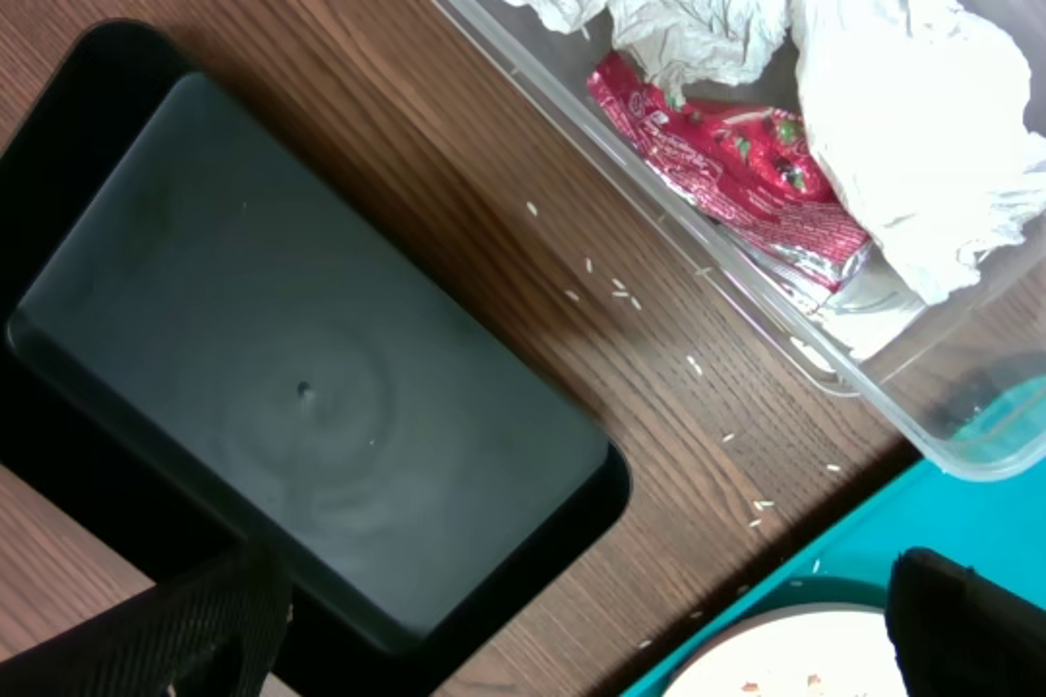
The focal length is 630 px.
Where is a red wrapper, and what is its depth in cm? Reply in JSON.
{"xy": [725, 151], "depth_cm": 23.5}
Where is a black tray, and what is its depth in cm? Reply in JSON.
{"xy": [169, 519], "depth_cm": 30.0}
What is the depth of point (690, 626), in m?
0.314
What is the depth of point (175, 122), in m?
0.270
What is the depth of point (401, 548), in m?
0.309
